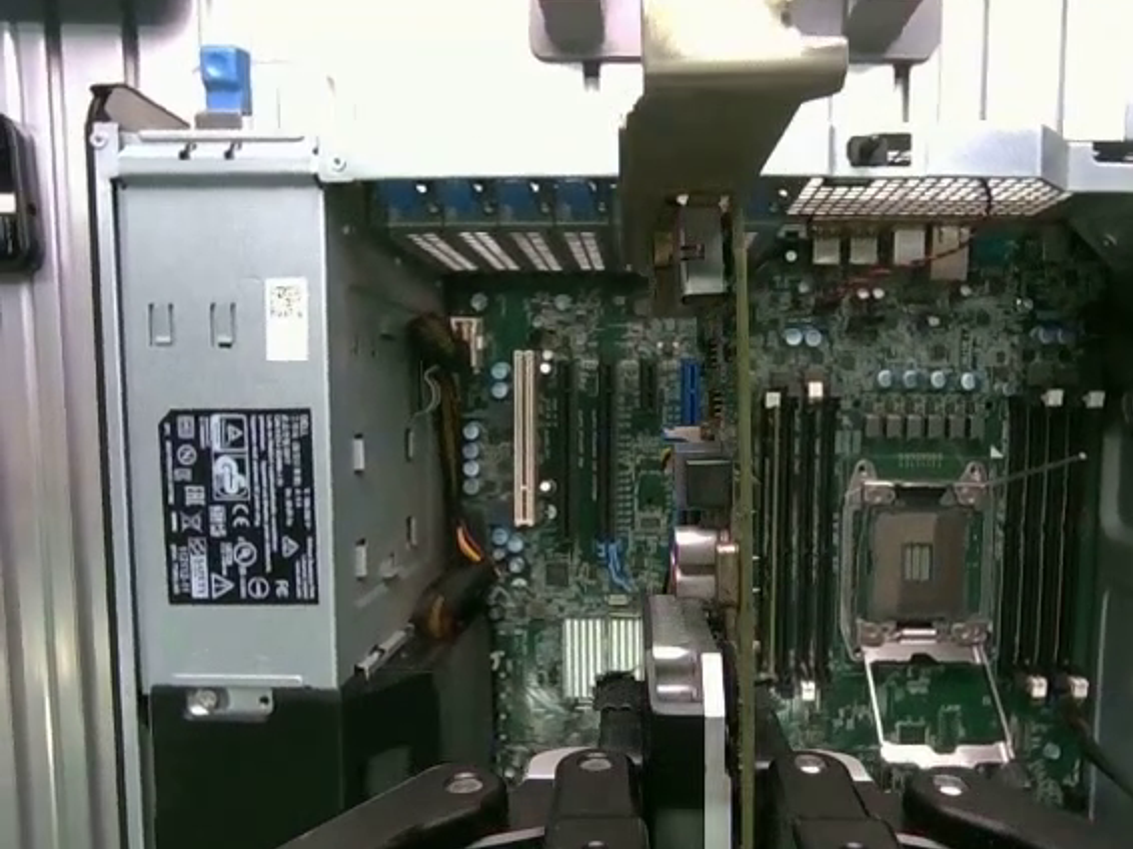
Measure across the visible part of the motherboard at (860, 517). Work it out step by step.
Physical size ≈ 31.5 cm
Edges: (469, 517), (1091, 517)
Apparent size = 1091 - 469 = 622 px
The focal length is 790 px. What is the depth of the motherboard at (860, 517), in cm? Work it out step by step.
Depth = focal length · physical size / apparent size = 790 · 31.5 / 622 = 40.0 cm
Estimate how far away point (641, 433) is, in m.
0.398
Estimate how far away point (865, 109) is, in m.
0.405
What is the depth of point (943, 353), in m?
0.392
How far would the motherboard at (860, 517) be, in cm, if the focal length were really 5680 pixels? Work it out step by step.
Depth = focal length · physical size / apparent size = 5680 · 31.5 / 622 = 287.7 cm
